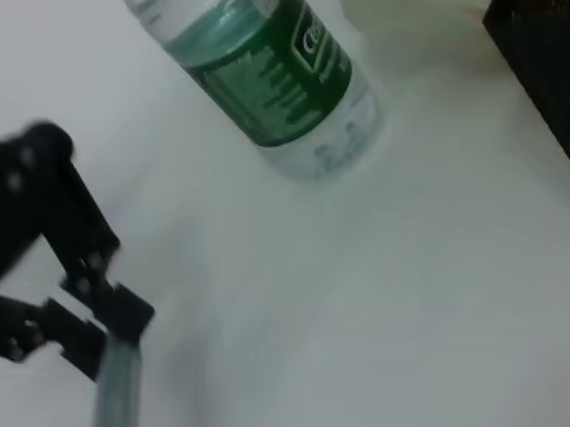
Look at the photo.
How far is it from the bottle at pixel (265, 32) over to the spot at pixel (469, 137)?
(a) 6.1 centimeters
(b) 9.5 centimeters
b
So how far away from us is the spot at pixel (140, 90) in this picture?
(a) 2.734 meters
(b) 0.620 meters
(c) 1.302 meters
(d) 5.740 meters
b
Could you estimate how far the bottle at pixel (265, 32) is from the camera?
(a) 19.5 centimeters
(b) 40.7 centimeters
b
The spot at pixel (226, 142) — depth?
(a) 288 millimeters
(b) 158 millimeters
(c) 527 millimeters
c
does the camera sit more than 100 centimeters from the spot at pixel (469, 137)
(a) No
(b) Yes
a
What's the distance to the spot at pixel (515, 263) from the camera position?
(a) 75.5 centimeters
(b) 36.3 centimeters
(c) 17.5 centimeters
b
